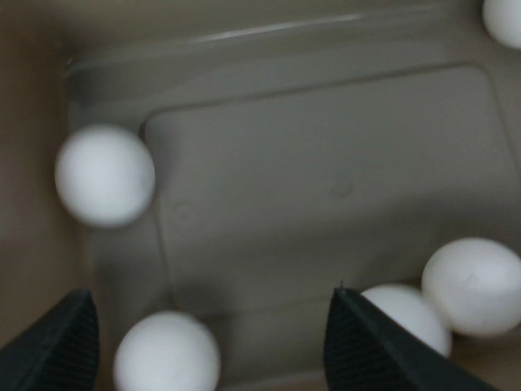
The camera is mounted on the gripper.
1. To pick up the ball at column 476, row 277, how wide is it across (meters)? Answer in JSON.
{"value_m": 0.036}
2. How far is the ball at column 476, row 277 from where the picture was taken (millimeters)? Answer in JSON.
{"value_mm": 185}
